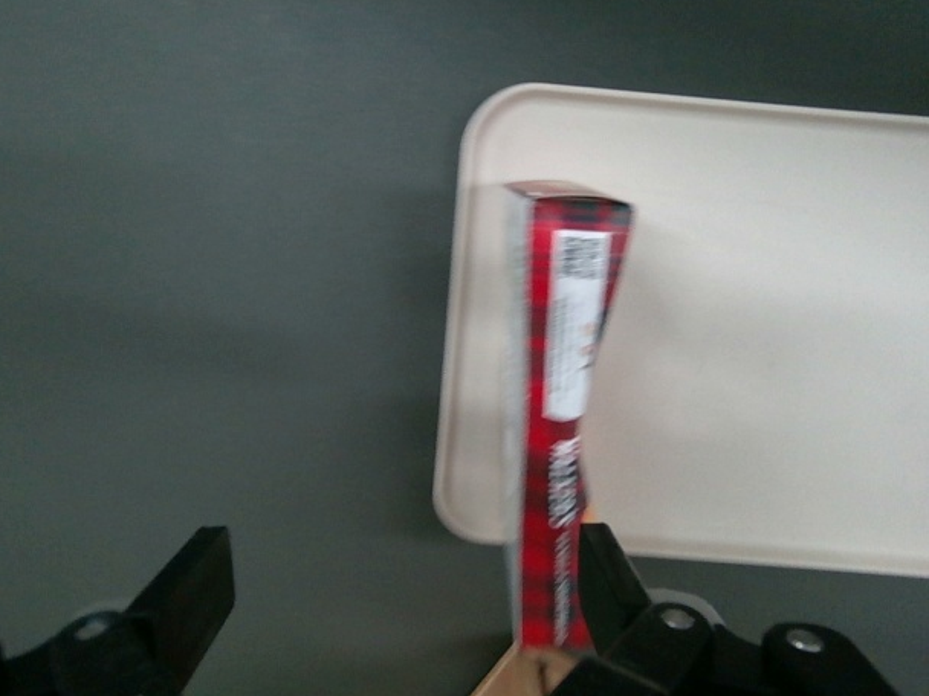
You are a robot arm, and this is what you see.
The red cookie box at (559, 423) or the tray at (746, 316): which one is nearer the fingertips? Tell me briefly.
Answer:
the red cookie box
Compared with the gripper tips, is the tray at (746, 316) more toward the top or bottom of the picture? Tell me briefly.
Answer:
The tray at (746, 316) is nearer the top of the picture than the gripper tips.
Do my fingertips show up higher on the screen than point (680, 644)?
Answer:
Yes.
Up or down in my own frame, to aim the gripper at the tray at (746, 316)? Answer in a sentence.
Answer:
Move the gripper up.
